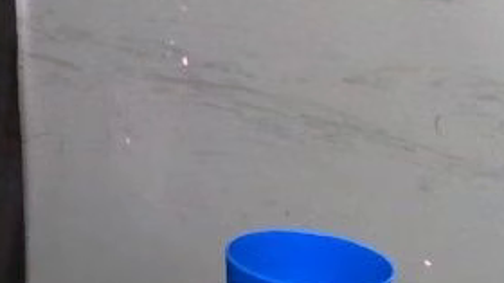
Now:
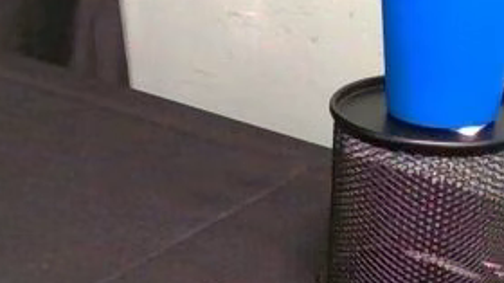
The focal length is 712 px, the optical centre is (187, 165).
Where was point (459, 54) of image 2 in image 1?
out of view
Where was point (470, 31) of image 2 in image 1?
out of view
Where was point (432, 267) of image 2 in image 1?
out of view
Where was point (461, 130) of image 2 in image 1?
out of view
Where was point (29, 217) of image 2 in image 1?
out of view
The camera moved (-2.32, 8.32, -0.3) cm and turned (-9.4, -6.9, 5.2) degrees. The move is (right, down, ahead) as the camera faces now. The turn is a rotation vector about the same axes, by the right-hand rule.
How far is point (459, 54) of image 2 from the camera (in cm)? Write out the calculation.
Same point in image 1: out of view, so can't triangulate
Depth ≈ 26.4 cm
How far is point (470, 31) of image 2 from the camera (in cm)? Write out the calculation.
Same point in image 1: out of view, so can't triangulate
Depth ≈ 25.9 cm
